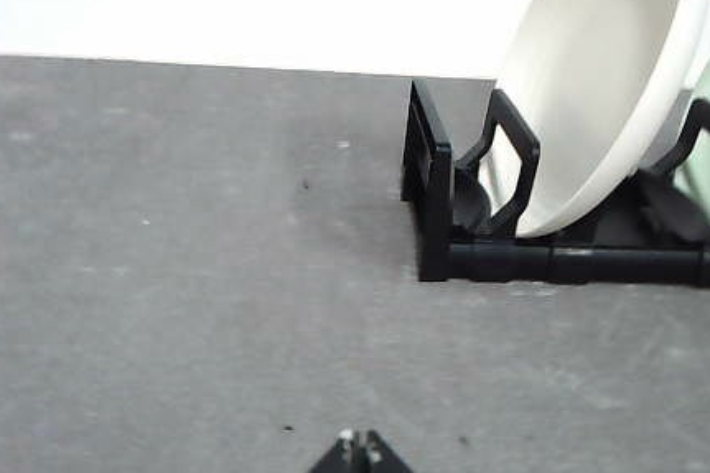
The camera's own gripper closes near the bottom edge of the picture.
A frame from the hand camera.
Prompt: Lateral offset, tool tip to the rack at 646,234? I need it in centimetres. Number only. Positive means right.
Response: +18

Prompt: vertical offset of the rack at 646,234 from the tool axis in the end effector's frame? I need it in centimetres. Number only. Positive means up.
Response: -5

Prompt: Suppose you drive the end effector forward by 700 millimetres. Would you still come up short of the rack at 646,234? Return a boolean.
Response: False

